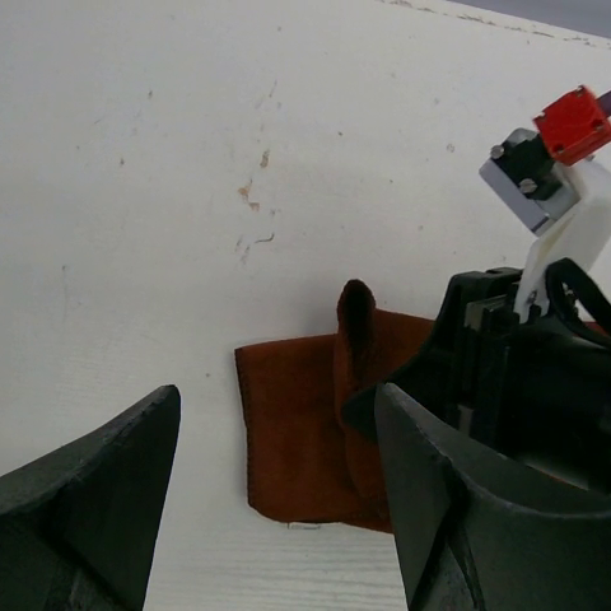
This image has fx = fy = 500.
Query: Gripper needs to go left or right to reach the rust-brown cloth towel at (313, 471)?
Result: right
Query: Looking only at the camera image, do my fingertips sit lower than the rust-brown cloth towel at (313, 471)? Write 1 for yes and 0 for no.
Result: 0
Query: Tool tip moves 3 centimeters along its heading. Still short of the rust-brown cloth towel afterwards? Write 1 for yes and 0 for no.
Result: 1
